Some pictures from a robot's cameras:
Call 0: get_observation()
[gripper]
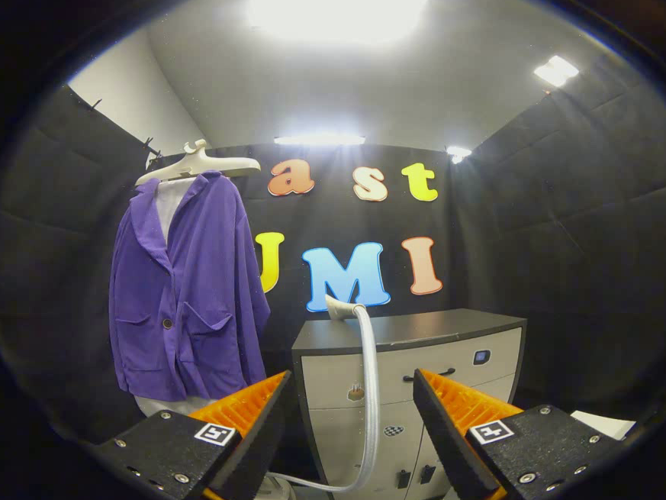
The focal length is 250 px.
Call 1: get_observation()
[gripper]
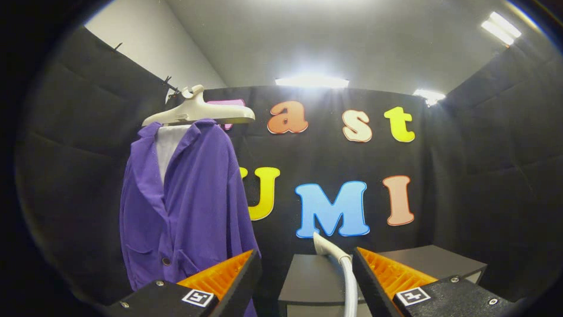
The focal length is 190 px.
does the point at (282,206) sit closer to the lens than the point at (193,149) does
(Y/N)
N

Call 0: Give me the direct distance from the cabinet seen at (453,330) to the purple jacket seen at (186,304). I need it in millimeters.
527 millimetres

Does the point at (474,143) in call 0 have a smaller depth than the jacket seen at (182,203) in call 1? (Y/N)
N

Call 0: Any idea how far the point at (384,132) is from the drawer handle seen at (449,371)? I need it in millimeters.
3137 millimetres

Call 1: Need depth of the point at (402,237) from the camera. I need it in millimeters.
718 millimetres

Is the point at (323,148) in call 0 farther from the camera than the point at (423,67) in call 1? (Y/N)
N

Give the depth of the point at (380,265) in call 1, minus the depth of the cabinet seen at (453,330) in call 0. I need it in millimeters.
-343 millimetres

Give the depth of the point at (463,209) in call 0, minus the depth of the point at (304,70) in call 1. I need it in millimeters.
-1589 millimetres

